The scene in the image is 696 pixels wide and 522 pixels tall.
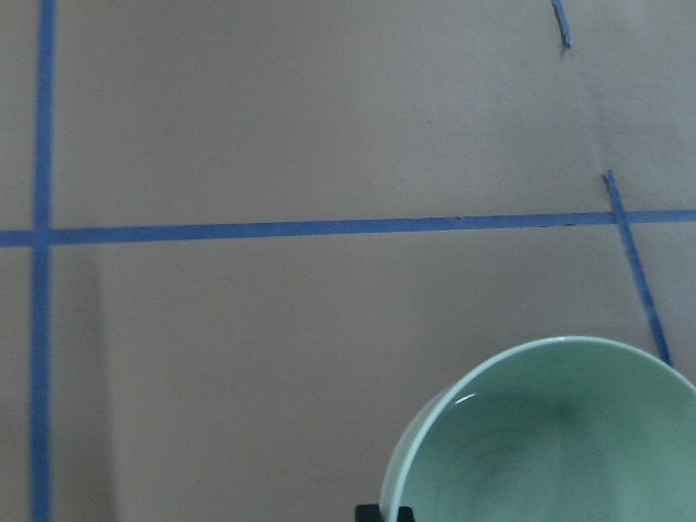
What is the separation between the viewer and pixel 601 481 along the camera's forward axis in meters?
0.21

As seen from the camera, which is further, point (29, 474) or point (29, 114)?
point (29, 114)

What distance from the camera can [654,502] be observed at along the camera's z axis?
200mm

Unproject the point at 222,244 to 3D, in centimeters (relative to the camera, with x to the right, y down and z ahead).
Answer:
(-7.8, -1.2, 31.1)

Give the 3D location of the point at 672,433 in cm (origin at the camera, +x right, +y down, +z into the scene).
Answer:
(12.5, 6.5, 19.4)

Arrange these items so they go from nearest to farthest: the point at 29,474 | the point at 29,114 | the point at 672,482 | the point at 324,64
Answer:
the point at 672,482, the point at 29,474, the point at 29,114, the point at 324,64

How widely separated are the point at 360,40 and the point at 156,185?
7.34 inches

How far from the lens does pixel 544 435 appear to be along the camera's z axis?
0.728 ft

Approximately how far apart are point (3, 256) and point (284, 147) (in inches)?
6.97

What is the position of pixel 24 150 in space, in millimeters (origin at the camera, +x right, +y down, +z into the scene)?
(-194, -68, 302)

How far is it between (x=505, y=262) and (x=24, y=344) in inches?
11.68

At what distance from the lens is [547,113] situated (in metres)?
0.40

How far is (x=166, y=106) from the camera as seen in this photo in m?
0.33

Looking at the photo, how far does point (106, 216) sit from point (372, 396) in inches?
7.55

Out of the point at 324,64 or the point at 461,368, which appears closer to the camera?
the point at 461,368

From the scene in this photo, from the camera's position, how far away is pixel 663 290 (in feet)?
1.21

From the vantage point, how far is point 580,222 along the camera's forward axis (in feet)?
1.22

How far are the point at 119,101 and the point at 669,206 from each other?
40.8 cm

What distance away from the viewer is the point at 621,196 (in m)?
0.39

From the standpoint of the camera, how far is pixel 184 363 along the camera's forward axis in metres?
0.29

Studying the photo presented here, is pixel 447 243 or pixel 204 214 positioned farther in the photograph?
pixel 447 243

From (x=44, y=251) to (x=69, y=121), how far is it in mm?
85

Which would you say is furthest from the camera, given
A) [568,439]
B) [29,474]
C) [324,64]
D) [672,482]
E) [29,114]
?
[324,64]
